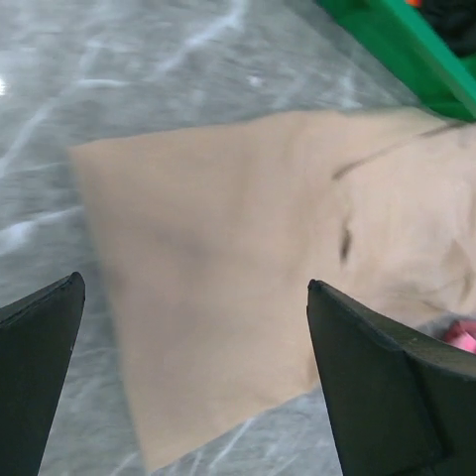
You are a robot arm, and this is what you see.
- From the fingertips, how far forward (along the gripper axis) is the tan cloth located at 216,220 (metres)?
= 0.11
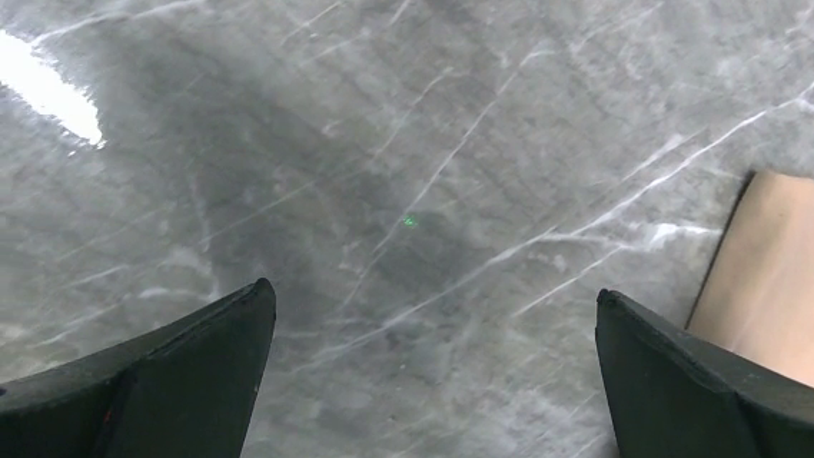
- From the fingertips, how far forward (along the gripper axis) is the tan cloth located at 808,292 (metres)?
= 0.09
